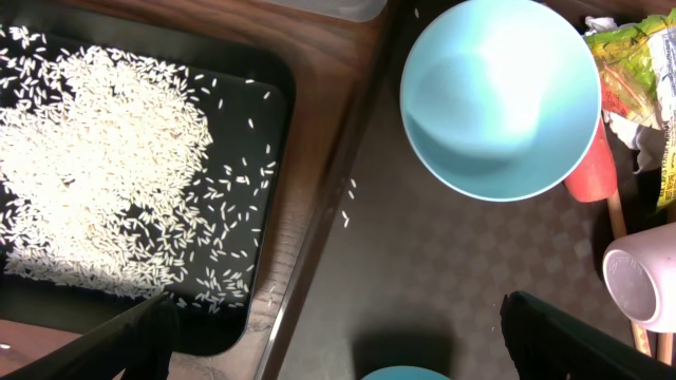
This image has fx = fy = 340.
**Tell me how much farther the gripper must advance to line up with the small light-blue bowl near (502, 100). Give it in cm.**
17.1cm

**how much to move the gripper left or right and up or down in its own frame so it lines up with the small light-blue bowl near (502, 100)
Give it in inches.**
4.4in right, 0.9in up

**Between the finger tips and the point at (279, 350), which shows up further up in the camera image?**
the finger tips

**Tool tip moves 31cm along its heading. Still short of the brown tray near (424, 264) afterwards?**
no

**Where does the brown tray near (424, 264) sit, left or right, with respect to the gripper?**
right

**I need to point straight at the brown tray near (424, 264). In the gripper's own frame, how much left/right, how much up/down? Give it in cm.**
6.0cm right, 8.2cm down

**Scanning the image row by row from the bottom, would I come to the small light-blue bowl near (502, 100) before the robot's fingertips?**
no

